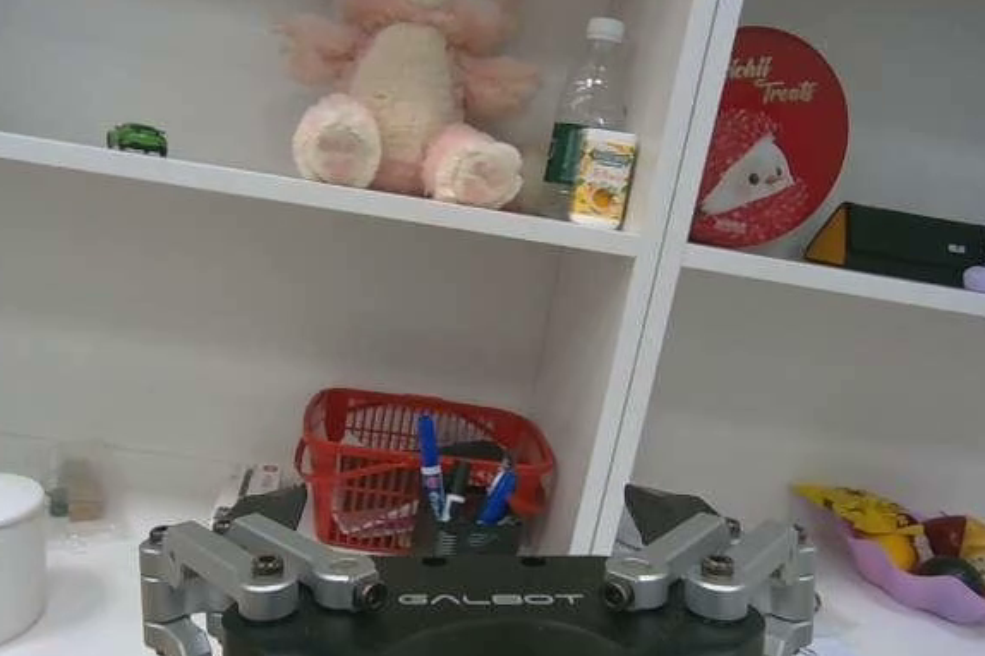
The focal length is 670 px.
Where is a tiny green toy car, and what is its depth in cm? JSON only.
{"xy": [136, 136], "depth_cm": 58.0}
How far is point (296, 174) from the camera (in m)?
0.744
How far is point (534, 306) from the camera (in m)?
0.790
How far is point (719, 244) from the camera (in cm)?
70.5
